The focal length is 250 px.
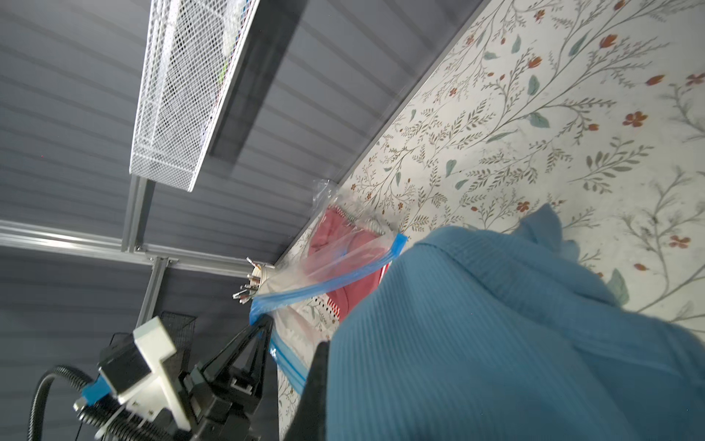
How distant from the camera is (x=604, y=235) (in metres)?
0.26

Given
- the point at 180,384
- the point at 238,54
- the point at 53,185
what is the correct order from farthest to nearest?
the point at 53,185, the point at 238,54, the point at 180,384

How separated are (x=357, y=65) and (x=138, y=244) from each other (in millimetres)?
797

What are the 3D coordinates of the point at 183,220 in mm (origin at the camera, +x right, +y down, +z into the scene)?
(-472, 12, 736)

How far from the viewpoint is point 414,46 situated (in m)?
0.51

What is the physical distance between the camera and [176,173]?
47.4cm

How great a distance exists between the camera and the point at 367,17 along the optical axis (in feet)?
1.49

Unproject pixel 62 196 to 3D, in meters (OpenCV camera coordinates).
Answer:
(-0.687, -0.045, 0.605)

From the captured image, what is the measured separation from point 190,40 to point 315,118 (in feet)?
0.91

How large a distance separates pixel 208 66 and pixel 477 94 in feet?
1.43

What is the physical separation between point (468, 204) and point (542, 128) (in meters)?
0.13

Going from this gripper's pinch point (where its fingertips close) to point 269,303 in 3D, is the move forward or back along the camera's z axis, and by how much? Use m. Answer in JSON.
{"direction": "forward", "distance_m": 0.181}

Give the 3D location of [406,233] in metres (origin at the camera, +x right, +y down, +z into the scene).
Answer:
(0.125, 0.031, 0.478)

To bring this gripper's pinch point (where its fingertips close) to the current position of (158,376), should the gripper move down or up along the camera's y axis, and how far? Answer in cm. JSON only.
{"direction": "down", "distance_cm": 7.2}

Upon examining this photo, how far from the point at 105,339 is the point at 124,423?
2.052 ft

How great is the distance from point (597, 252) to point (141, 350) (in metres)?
0.44

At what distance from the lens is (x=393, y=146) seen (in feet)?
1.86

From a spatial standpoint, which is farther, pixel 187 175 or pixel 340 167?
pixel 340 167

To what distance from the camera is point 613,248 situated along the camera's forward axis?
253 millimetres

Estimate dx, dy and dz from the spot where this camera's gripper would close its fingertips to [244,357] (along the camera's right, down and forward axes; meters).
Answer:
(-0.106, 0.093, 0.174)

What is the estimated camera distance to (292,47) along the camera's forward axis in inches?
18.52

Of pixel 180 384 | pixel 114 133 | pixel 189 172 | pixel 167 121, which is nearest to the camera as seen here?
pixel 180 384

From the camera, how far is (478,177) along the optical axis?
1.264 ft

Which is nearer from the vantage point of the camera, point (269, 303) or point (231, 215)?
point (269, 303)

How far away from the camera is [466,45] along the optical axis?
460 millimetres

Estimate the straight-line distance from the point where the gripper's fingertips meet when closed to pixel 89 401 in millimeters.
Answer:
236
